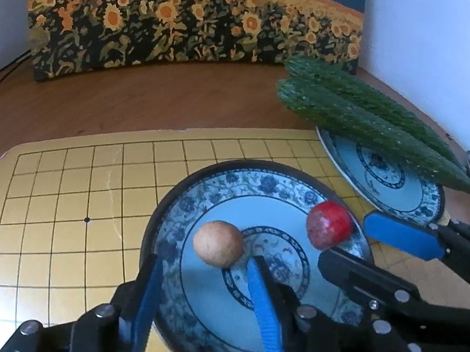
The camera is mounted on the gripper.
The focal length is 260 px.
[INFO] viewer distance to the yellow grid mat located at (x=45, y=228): 147 mm
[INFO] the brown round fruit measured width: 26 mm
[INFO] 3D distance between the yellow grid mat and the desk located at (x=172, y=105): 159 mm
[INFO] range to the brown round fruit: 131 mm
